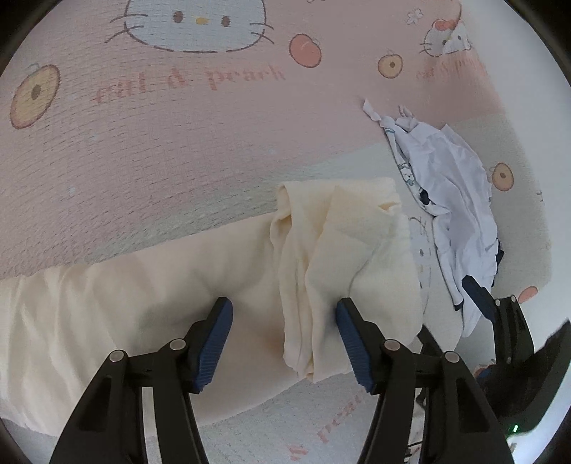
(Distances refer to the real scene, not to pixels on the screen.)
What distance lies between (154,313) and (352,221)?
11.3 centimetres

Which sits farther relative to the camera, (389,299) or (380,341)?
(389,299)

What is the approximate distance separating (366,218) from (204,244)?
3.40 inches

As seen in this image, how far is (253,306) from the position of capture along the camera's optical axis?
11.8 cm

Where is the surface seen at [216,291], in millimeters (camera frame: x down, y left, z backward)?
(27, 36, -111)

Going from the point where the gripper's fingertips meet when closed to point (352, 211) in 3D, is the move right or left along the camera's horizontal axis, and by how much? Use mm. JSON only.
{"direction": "right", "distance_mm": 36}

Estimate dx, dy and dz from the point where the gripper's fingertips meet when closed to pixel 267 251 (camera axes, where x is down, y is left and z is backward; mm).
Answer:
(-28, 9, 7)

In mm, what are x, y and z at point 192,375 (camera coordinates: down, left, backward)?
(47, 32, -61)

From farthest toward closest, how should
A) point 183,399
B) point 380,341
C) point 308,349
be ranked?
point 308,349 > point 380,341 > point 183,399

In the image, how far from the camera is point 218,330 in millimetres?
87

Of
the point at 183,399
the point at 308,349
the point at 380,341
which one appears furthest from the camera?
the point at 308,349

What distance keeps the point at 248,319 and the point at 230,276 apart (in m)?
0.027

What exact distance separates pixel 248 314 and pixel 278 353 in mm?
31

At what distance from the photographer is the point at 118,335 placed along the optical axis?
0.270 ft

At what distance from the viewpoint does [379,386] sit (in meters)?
0.058

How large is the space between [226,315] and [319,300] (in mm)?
46

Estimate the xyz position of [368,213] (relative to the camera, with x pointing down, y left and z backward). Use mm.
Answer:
(-14, -45, -110)

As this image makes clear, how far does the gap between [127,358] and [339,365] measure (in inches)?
4.22

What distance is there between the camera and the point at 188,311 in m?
0.103

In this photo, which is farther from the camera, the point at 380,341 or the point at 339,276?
the point at 339,276

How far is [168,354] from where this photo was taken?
0.218ft

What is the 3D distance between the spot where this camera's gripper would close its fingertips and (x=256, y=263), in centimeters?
2.8

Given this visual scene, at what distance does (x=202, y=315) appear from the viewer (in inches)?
4.22

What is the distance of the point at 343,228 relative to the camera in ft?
0.356

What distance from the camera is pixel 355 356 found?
0.078 m

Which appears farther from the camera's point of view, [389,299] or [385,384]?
[389,299]
